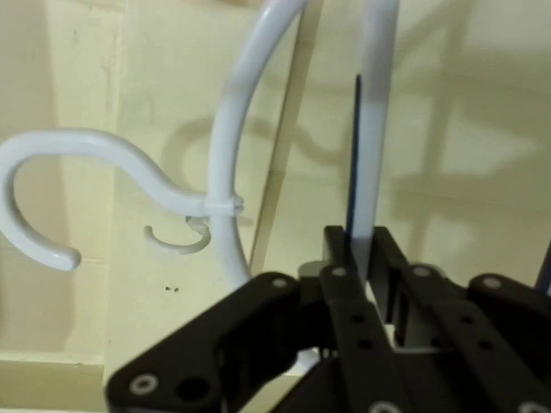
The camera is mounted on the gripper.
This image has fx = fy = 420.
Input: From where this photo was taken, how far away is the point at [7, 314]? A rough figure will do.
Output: About 307 mm
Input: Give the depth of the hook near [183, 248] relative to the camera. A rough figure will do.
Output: About 262 mm
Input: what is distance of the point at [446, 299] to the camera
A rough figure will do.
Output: About 111 mm
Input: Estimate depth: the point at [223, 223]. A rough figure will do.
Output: About 157 mm
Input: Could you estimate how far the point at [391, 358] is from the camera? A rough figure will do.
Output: About 84 mm
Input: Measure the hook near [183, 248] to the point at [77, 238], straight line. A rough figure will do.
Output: About 82 mm
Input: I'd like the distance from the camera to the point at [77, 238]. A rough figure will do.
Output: About 287 mm
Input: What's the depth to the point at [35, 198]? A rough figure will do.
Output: About 274 mm
